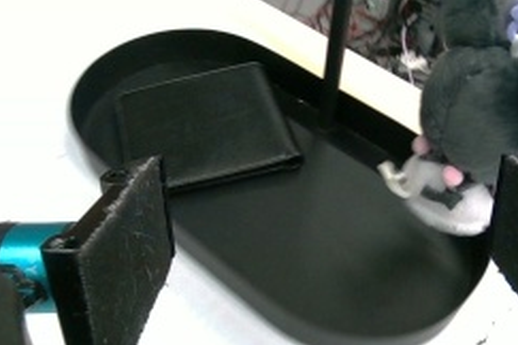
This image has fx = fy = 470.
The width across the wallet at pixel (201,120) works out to 10.9 centimeters.
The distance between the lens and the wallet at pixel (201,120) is 31.9 centimeters.
